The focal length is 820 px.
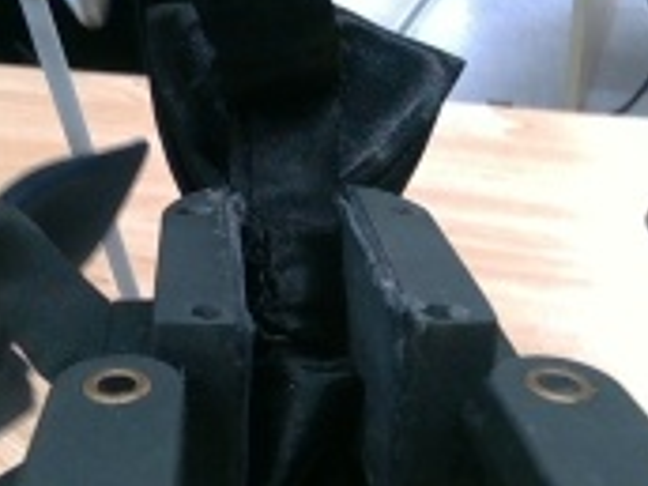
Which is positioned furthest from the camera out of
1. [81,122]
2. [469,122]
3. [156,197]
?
[469,122]

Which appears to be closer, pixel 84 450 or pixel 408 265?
pixel 84 450

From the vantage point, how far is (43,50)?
0.175 m

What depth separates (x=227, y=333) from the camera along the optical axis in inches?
2.97

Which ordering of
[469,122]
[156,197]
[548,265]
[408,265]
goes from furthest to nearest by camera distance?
[469,122]
[156,197]
[548,265]
[408,265]

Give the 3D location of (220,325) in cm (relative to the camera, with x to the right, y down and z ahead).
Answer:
(-1.0, 0.8, 7.5)

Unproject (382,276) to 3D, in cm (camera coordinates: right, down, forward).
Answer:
(0.6, 0.3, 8.4)

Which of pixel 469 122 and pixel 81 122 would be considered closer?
pixel 81 122

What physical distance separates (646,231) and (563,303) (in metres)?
0.060

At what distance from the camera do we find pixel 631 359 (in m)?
0.316

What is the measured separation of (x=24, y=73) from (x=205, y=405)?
54.3 cm

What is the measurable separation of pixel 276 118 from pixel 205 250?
0.030 meters

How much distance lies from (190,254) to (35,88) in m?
0.502

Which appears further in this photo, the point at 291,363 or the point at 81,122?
the point at 81,122

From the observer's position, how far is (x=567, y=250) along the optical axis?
0.365m

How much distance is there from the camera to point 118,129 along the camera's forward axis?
0.485 m

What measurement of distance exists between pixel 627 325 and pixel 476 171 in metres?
0.117

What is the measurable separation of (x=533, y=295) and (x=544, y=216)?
5.3 centimetres

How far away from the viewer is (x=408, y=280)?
3.24 inches

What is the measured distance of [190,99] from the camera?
120mm

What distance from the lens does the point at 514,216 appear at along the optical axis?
0.386 metres

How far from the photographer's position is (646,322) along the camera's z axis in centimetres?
33.0

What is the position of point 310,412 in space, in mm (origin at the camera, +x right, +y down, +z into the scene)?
(-2, 18, 88)
